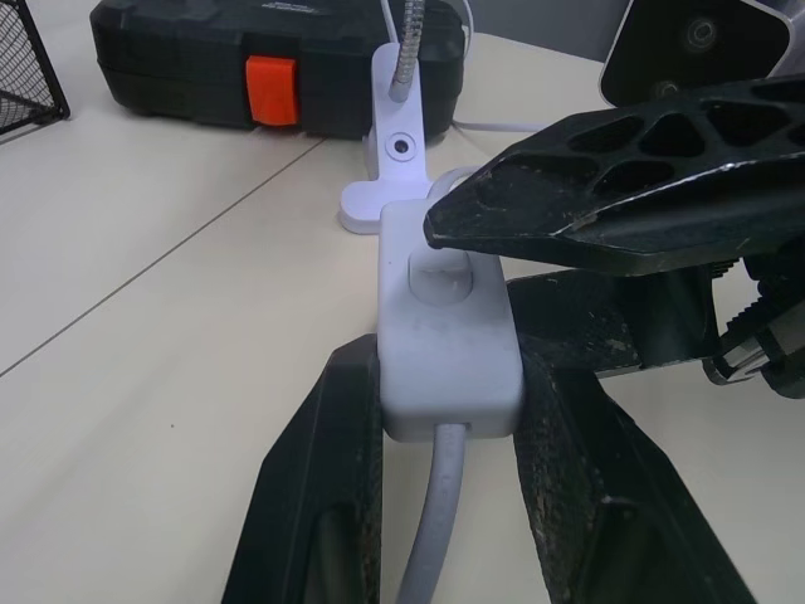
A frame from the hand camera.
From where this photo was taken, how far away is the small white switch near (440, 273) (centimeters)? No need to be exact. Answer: Approximately 9 cm.
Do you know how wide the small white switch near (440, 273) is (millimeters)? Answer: It's about 11 mm across.
